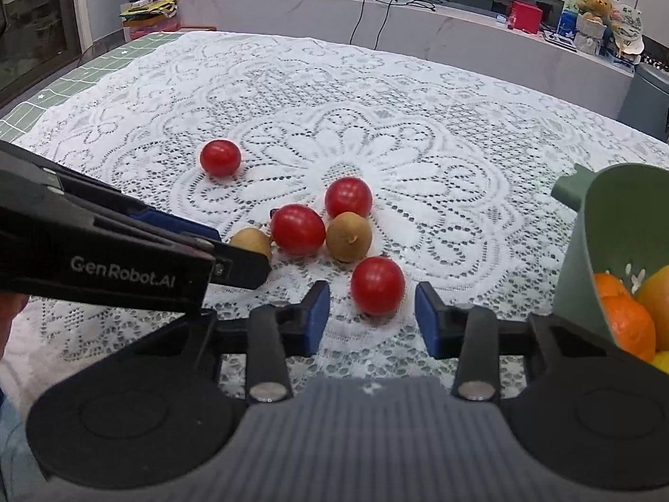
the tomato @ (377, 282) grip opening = 2.7 cm
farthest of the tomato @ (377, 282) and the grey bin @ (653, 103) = the grey bin
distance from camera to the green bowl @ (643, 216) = 18.1 cm
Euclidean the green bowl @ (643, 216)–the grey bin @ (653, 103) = 126.4 cm
